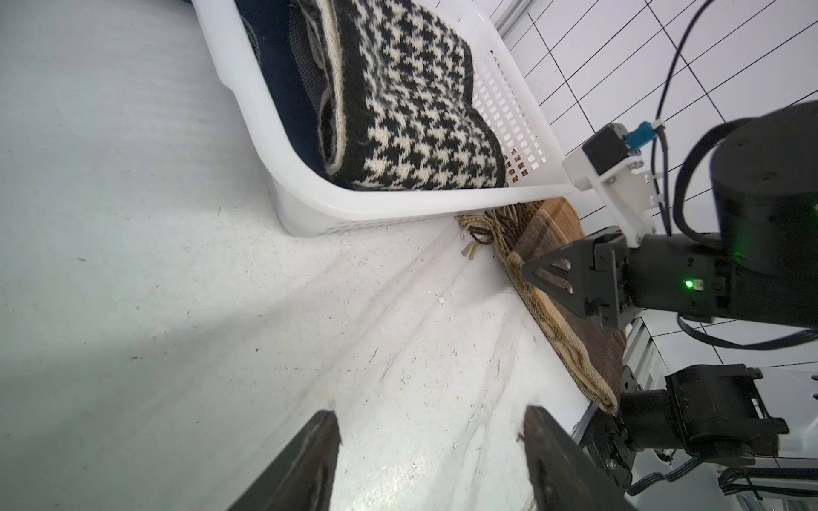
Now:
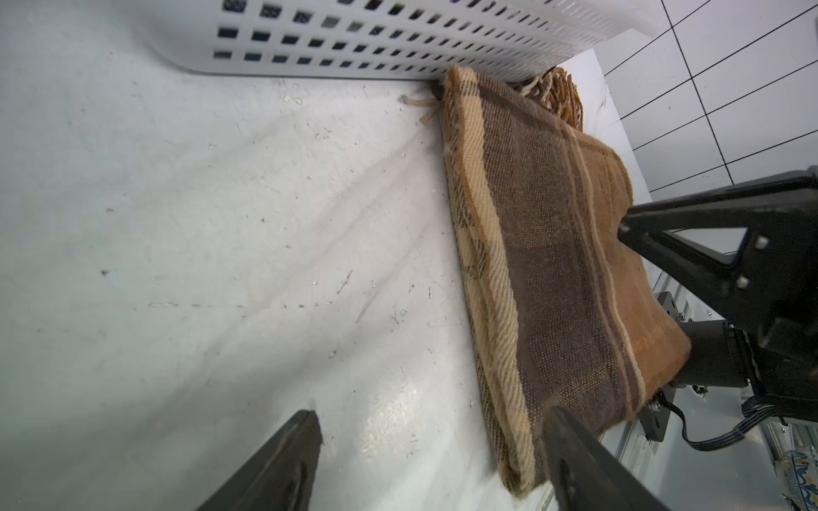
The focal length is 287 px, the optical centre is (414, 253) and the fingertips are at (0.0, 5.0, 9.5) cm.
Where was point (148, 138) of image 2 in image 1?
[278, 275]
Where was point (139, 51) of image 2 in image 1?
[276, 229]
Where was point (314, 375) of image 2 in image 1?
[354, 415]
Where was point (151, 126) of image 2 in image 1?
[279, 268]
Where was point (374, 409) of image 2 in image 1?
[389, 442]
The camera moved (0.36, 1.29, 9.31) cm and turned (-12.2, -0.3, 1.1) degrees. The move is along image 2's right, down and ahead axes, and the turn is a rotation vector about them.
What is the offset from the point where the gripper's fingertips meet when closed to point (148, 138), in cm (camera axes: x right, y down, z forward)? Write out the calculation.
Match in image 1: (278, 275)
Lens distortion: small
Corrected for the turn = (278, 275) rotated by (12.2, 0.3, -1.1) degrees = (279, 216)
Parallax in x = 279 - 148 = 131 px
Pixels from centre = 279 - 414 = -135 px
Depth = (focal length · move right - pixels from centre · move ahead) / parallax = (287 · 0.36 - (-135) · 9.31) / 131 = (103.32 - (-1256.85)) / 131 = 1360.17 / 131 = 10.4 cm
Right of the camera ≈ -9.7 cm
Down from the camera ≈ -3.9 cm
Offset = (right, down, depth) - fingertips = (-9.7, -3.9, 10.4) - (0.0, 5.0, 9.5) = (-9.7, -8.9, 0.9) cm
Would closing now pinch that exact spot? no
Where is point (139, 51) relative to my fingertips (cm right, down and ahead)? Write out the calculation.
Match in image 1: (276, 229)
Lens distortion: small
Corrected for the turn = (276, 229) rotated by (12.2, 0.3, -1.1) degrees = (271, 168)
Parallax in x = 271 - 139 = 132 px
Pixels from centre = 271 - 414 = -143 px
Depth = (focal length · move right - pixels from centre · move ahead) / parallax = (287 · 0.36 - (-143) · 9.31) / 132 = (103.32 - (-1331.33)) / 132 = 1434.65 / 132 = 10.9 cm
Right of the camera ≈ -10.5 cm
Down from the camera ≈ -7.3 cm
Offset = (right, down, depth) - fingertips = (-10.5, -7.3, 10.9) - (0.0, 5.0, 9.5) = (-10.5, -12.3, 1.4) cm
Would closing now pinch that exact spot? no
